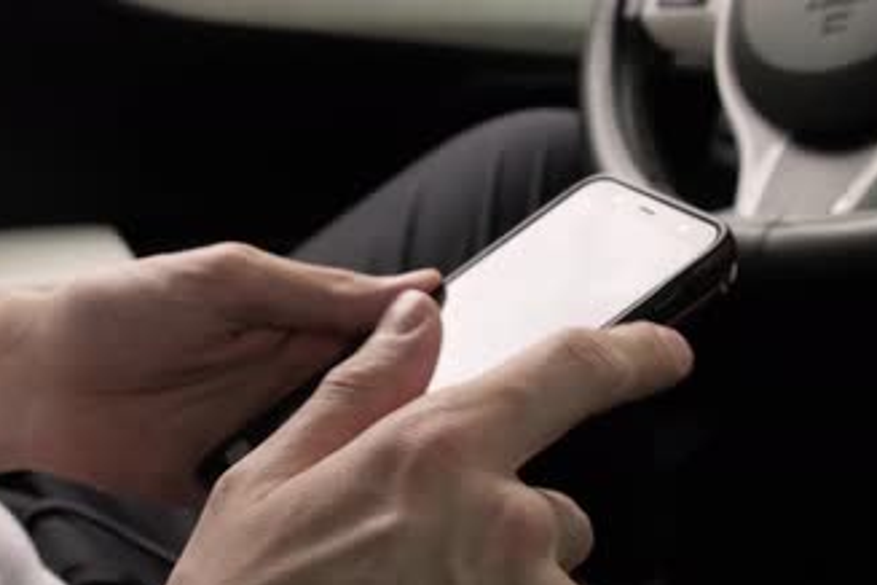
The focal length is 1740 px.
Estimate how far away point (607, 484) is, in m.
0.607
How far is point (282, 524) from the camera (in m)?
0.348
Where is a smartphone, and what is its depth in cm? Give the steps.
Location: (559, 283)
Endpoints: (199, 470), (714, 218)
Apparent size = √((714 - 199)² + (470 - 218)²) = 573 px
Actual size ≈ 14.5 cm
Distance from the camera = focal length × actual size / apparent size = 1740 × 14.5 / 573 = 44.0 cm
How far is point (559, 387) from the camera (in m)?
0.351
